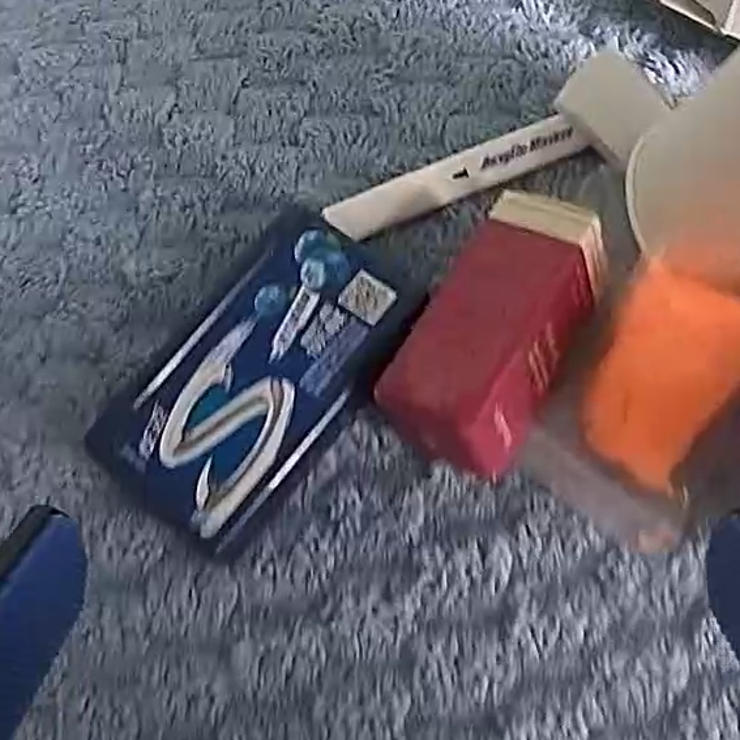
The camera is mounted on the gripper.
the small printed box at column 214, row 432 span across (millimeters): 50
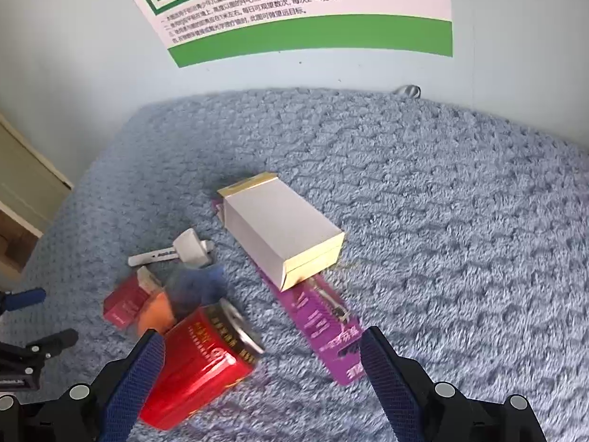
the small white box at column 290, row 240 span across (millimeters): 67
